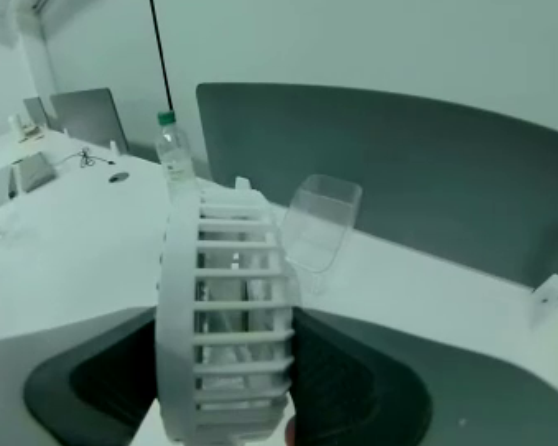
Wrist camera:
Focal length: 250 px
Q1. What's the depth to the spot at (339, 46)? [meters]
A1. about 0.497 meters

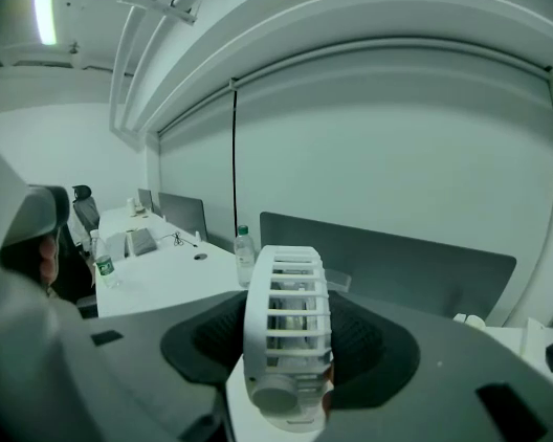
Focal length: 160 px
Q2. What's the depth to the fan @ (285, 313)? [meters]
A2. about 0.075 meters

